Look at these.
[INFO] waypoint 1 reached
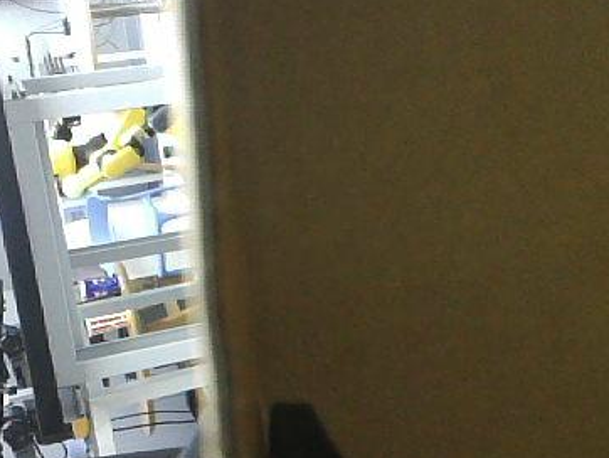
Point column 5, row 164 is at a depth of 4.4 ft.
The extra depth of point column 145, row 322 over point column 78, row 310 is 0.9 ft.
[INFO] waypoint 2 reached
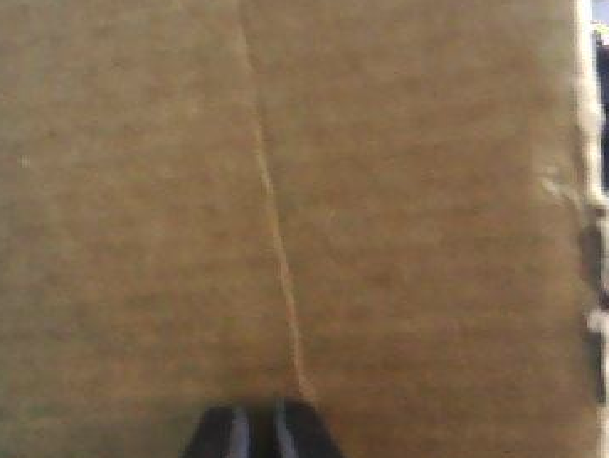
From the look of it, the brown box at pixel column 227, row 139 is 0.4 ft from the camera.
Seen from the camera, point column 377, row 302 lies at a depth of 0.4 ft.
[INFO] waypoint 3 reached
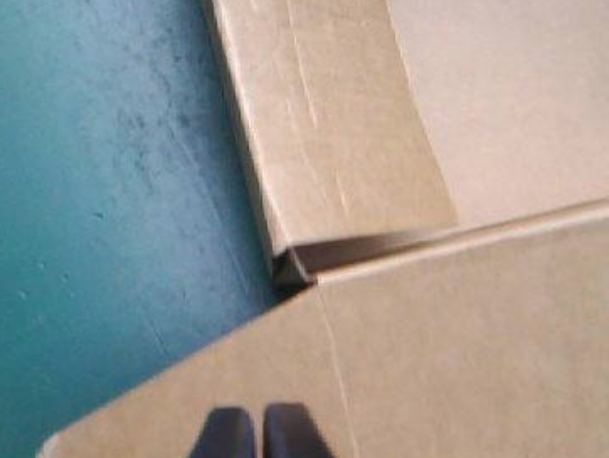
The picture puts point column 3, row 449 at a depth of 1.0 ft.
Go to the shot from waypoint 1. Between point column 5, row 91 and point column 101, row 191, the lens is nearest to point column 5, row 91.
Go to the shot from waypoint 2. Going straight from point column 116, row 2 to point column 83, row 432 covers 0.2 ft.
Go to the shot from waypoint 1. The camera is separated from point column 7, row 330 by 5.6 ft.
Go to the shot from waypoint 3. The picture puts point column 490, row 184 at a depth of 1.2 ft.
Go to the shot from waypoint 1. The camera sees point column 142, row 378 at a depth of 5.3 ft.
